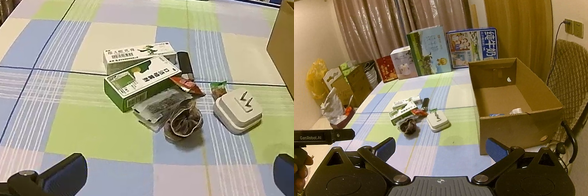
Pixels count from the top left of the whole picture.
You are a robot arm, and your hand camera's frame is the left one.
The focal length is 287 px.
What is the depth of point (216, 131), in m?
0.423
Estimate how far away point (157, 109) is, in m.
0.413
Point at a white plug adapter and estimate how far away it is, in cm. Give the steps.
Pixel: (238, 112)
Endpoints: (224, 94), (252, 128)
Apparent size = sqrt((252 - 224)**2 + (128 - 94)**2) = 44 px
Physical size ~ 6.7 cm
Depth = focal length * physical size / apparent size = 287 * 6.7 / 44 = 43.7 cm
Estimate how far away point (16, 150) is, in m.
0.337
